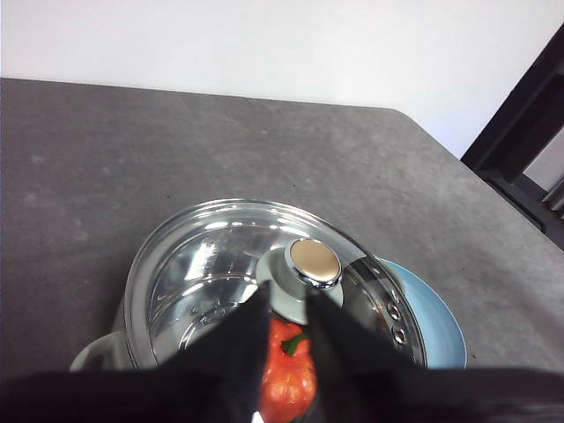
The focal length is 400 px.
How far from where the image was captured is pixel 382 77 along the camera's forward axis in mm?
1014

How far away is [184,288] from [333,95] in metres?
0.75

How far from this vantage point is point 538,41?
1.21m

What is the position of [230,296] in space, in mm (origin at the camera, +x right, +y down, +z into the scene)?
(-56, 82, 387)

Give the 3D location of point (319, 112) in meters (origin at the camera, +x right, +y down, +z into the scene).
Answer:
(0.073, -0.237, 0.949)

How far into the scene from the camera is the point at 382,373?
61 mm

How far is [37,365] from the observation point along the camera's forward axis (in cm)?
34.2

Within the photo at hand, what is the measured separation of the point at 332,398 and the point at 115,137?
1.973 ft

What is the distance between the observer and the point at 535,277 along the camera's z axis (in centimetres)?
75.7

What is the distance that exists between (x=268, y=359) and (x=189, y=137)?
0.48 metres

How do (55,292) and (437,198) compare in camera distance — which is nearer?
(55,292)

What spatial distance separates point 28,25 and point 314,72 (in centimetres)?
54.1

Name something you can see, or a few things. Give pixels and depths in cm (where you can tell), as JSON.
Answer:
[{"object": "pumpkin", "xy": [286, 383], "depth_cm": 28.4}, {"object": "glass lid", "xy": [315, 259]}]

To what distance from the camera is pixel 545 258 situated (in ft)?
2.70

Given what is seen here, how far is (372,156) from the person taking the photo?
0.88 meters

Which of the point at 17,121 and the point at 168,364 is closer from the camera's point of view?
the point at 168,364

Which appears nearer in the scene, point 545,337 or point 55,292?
point 55,292

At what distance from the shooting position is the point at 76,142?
0.57 meters
